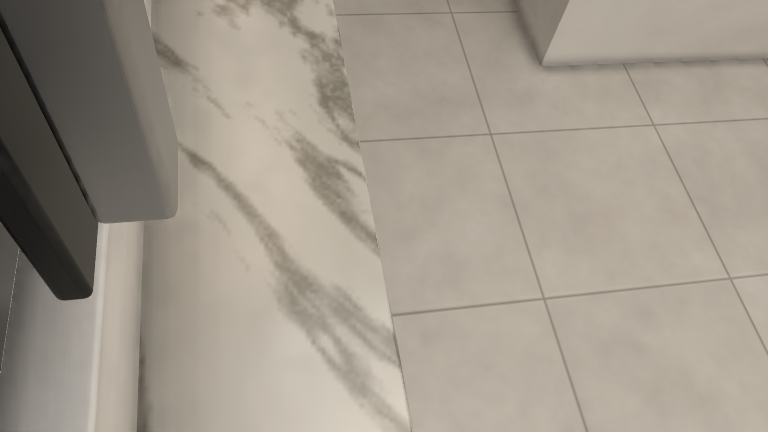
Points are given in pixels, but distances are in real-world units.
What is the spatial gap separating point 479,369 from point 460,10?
1.061 m

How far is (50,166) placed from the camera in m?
0.119

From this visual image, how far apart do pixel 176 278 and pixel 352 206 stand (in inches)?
3.56

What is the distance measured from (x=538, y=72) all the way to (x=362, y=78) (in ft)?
1.588

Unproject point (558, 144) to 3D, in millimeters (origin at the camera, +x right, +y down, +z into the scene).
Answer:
(437, -179, 1594)

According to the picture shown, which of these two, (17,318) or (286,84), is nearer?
(17,318)

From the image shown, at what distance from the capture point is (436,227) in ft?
4.654

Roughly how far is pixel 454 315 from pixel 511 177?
1.305ft

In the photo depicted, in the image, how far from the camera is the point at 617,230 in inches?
57.99

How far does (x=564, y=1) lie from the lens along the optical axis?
5.178 ft

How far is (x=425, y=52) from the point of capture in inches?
67.57

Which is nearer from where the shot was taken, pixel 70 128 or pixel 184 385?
pixel 70 128

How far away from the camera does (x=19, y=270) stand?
218mm

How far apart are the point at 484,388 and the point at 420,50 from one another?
92.5cm

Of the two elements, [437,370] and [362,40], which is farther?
[362,40]

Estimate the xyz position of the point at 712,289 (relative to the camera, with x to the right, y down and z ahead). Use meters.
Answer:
(0.731, 0.164, 1.417)

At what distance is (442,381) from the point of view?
4.035 feet

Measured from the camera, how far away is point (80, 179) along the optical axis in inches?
4.17

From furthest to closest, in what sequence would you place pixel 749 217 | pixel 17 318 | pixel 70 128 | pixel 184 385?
1. pixel 749 217
2. pixel 184 385
3. pixel 17 318
4. pixel 70 128

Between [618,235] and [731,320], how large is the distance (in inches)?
11.54

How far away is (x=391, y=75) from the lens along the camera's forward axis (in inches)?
65.15

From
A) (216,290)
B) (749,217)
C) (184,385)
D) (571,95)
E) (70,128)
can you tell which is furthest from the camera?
(571,95)

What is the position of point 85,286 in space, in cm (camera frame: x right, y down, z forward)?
(-6.4, 1.5, 13.7)
